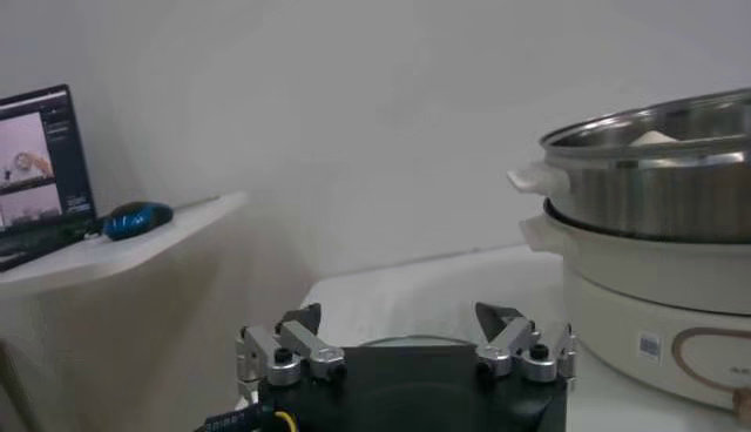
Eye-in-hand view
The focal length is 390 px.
Prompt: Give an estimate of the overall length of the handle at pixel (541,179). In cm, please.
Response: 5.8 cm

